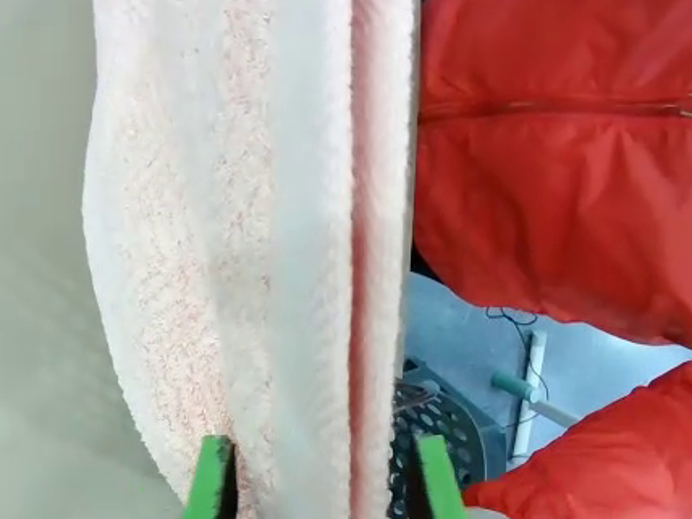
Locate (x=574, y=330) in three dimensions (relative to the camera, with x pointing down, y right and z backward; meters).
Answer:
(0.262, 0.901, -2.174)

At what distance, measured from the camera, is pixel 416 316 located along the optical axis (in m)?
1.800

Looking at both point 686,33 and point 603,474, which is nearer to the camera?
point 603,474

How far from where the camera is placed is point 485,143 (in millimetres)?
518

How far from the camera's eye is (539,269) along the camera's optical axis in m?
0.505

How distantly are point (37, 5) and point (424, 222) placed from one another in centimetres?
44.2

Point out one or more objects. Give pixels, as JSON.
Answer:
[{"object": "towel", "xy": [236, 165]}]

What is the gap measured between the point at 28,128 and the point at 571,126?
0.439 meters

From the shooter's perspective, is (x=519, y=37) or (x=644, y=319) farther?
(x=519, y=37)

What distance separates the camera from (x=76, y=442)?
48.6cm

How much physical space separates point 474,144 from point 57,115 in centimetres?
37.0

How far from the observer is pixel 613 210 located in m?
0.410

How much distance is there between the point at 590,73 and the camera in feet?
1.365

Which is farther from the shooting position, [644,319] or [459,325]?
[459,325]

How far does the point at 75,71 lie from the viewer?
44.4 centimetres

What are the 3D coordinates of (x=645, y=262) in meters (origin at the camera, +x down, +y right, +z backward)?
(-0.002, 0.222, -0.395)

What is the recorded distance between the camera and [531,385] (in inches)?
78.66

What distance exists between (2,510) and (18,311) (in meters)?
0.200
